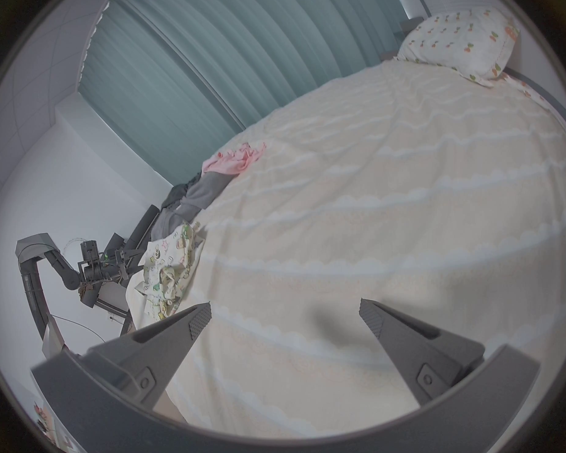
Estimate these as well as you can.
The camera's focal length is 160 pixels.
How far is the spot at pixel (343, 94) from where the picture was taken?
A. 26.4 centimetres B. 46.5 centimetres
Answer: B
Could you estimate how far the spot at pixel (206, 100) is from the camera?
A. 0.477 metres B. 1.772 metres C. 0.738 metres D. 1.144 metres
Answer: D
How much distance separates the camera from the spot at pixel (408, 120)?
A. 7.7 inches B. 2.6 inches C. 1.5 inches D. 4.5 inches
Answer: A
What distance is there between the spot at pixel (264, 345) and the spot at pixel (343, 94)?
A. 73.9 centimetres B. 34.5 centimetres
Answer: A
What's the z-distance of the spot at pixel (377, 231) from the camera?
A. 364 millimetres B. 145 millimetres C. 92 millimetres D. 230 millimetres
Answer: B
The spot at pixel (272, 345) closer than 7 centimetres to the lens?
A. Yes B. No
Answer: B
